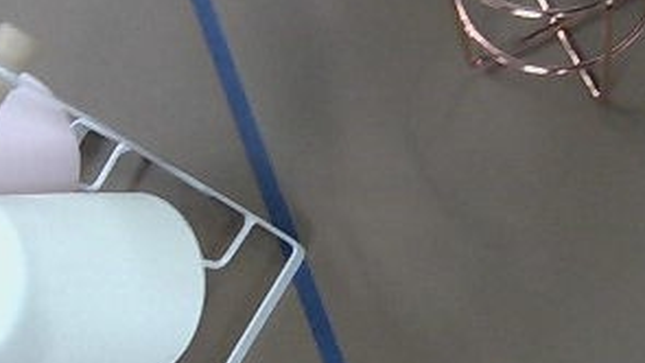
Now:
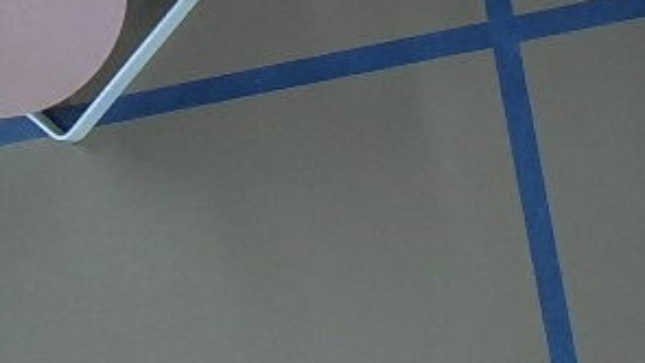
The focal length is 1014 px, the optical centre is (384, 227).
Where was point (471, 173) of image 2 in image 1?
out of view
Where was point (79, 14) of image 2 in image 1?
out of view
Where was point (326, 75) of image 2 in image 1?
out of view
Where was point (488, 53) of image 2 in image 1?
out of view
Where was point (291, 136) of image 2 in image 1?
out of view
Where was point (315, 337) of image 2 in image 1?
out of view
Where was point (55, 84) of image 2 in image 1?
out of view
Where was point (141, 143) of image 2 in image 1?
out of view
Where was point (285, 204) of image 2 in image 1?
out of view
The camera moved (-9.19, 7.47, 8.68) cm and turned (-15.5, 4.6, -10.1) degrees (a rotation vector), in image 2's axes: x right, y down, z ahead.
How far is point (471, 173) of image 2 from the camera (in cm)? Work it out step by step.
Match in image 1: out of view, so can't triangulate
Estimated depth ≈ 39.1 cm
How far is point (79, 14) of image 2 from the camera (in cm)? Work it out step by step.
Match in image 1: out of view, so can't triangulate
Estimated depth ≈ 31.6 cm
